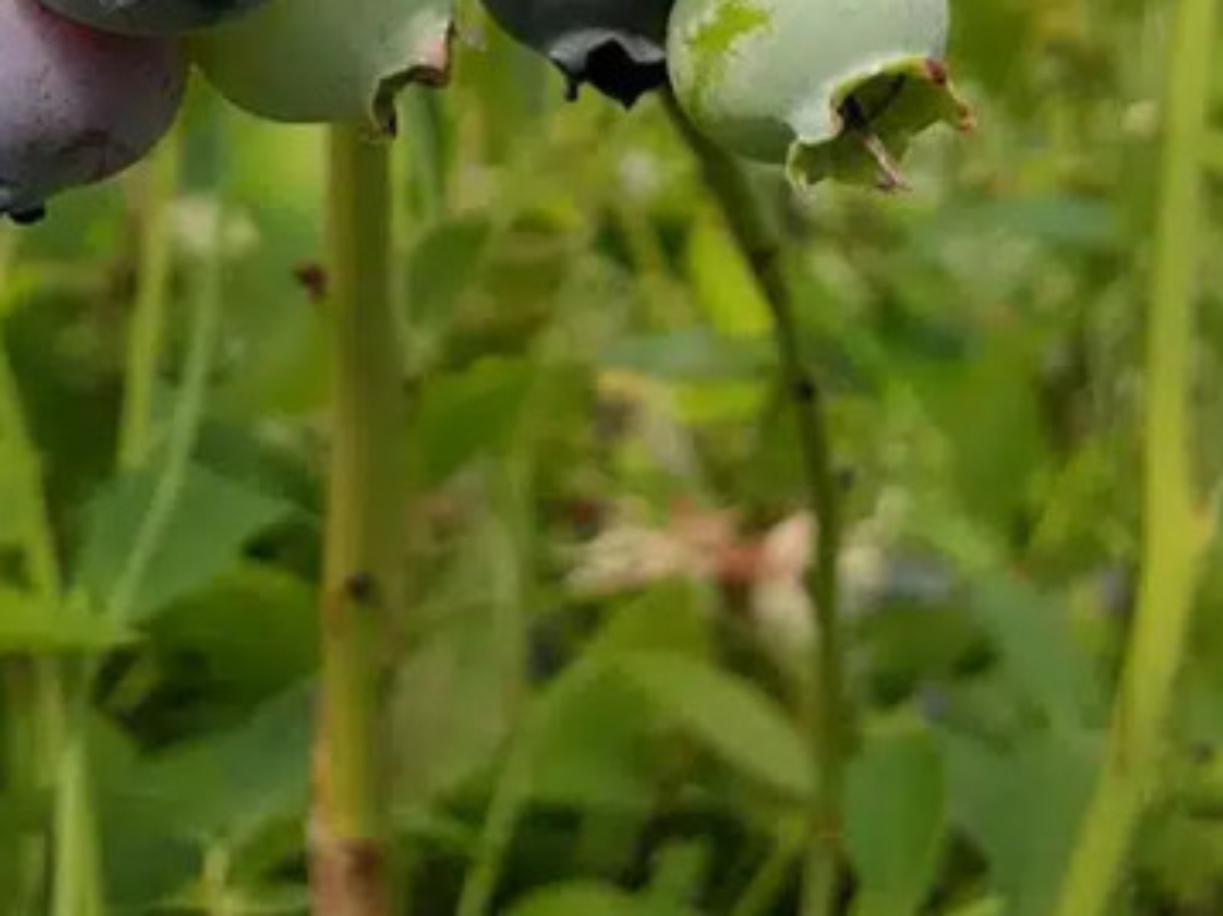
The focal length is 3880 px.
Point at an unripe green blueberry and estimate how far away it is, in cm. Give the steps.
Position in the image: (814, 42)
Edges: (674, 11), (947, 76)
Size in the image = sqrt((947 - 674)**2 + (76 - 11)**2) = 281 px
True size ~ 1.2 cm
Distance = focal length * true size / size in the image = 3880 * 1.2 / 281 = 16.6 cm
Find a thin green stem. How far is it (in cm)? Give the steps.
Position in the image: (356, 534)
Edges: (350, 910), (363, 138)
Size in the image = sqrt((363 - 350)**2 + (910 - 138)**2) = 772 px
True size ~ 4.1 cm
Distance = focal length * true size / size in the image = 3880 * 4.1 / 772 = 20.6 cm
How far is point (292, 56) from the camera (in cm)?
15.9
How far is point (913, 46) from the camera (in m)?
0.162
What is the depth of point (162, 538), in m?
0.241
